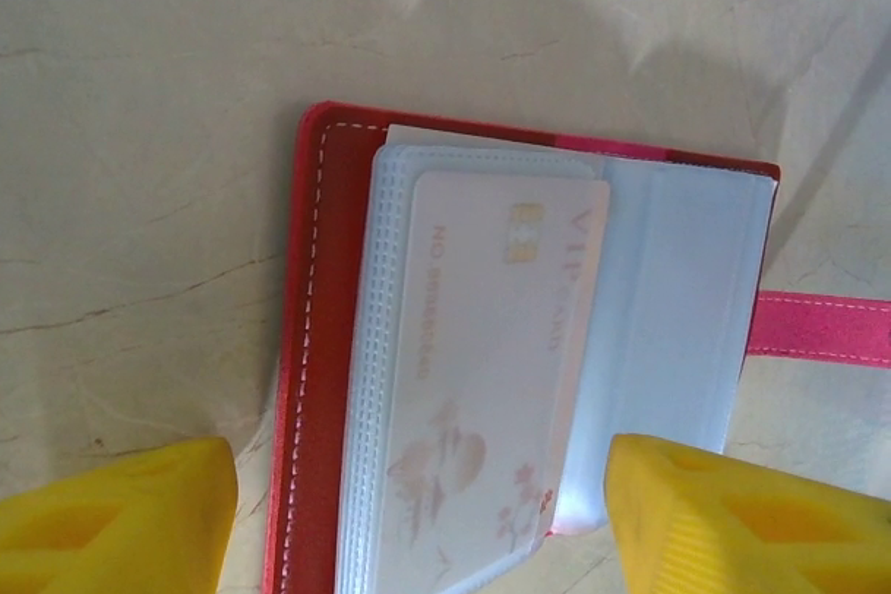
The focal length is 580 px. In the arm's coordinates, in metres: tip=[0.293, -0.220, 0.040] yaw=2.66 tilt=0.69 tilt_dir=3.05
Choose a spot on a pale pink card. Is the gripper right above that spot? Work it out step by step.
Pale pink card: at (496, 337)
Where the gripper would land: (392, 446)
Error right in the picture ≈ 0.024 m
Error up in the picture ≈ 0.015 m
Picture right, in the arm's axes = (cos(yaw), sin(yaw)) = (cos(2.66), sin(2.66)) = (-0.886, 0.463)
Picture up, in the arm's axes = (-sin(yaw), cos(yaw)) = (-0.463, -0.886)
Move = error right × picture right + error up × picture up = 0.024 × (-0.886, 0.463) + 0.015 × (-0.463, -0.886) = (-0.028, -0.002) m
Target = tip + move = (0.293, -0.220) + (-0.028, -0.002) = (0.265, -0.222) m
Distance to move = √((-0.028)² + (-0.002)²) = 0.028 m
Lined up (within 0.02 m)? 0.028 ≥ 0.02, so no
